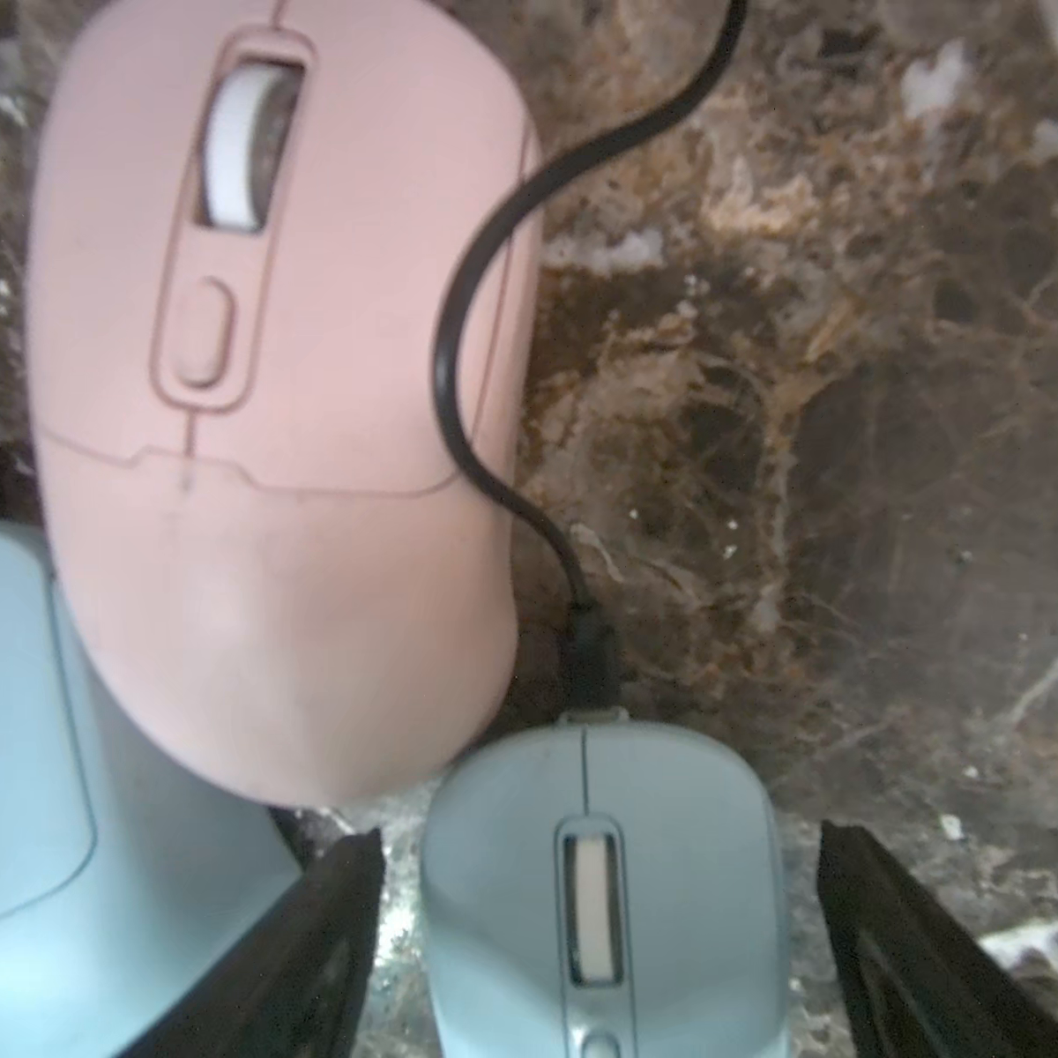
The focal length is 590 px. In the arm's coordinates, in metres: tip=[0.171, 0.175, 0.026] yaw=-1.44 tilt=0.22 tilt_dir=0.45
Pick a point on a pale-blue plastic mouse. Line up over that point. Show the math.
Pale-blue plastic mouse: pixel (598, 917)
Going straight down, the gripper lands at: (606, 862)
Offset right in the image ≈ 0.000 m
Offset up in the image ≈ 0.001 m
Image right, in the arm's axes = (cos(yaw), sin(yaw)) = (cos(-1.44), sin(-1.44)) = (0.130, -0.991)
Image up, in the arm's axes = (-sin(yaw), cos(yaw)) = (0.991, 0.130)
Move = offset right · image right + offset up · image up = 0.000 · (0.130, -0.991) + 0.001 · (0.991, 0.130) = (0.001, 0.000) m
Target = tip + move = (0.171, 0.175) + (0.001, 0.000) = (0.172, 0.175) m
Distance to move = √(0.001² + 0.000²) = 0.001 m
Lined up before the move (within 0.02 m)? 0.001 < 0.02, so yes
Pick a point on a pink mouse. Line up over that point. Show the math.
Pink mouse: pixel (282, 413)
Going straight down, the gripper lands at: (606, 862)
Offset right in the image ≈ -0.031 m
Offset up in the image ≈ 0.068 m
Image right, in the arm's axes = (cos(yaw), sin(yaw)) = (cos(-1.44), sin(-1.44)) = (0.130, -0.991)
Image up, in the arm's axes = (-sin(yaw), cos(yaw)) = (0.991, 0.130)
Move = offset right · image right + offset up · image up = -0.031 · (0.130, -0.991) + 0.068 · (0.991, 0.130) = (0.063, 0.040) m
Target = tip + move = (0.171, 0.175) + (0.063, 0.040) = (0.234, 0.215) m
Distance to move = √(0.063² + 0.040²) = 0.075 m
Lined up before the move (within 0.02 m)? 0.075 ≥ 0.02, so no
